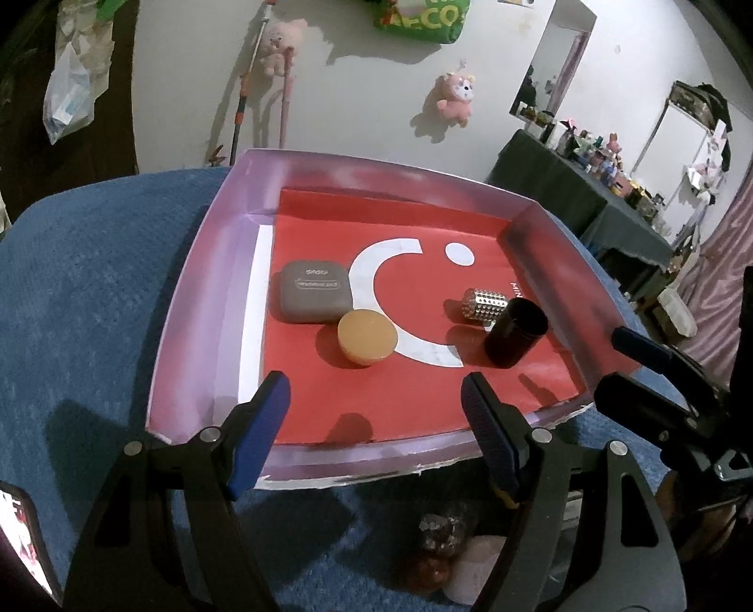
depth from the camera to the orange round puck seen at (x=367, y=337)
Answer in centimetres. ~18 cm
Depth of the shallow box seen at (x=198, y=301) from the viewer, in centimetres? ~13 cm
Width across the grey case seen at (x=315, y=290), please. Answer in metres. ~0.05 m
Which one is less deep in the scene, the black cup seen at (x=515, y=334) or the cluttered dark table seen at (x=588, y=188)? the black cup
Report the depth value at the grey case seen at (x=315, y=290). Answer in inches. ~8 in
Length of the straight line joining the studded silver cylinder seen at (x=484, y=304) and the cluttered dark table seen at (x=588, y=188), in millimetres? ~1068 mm
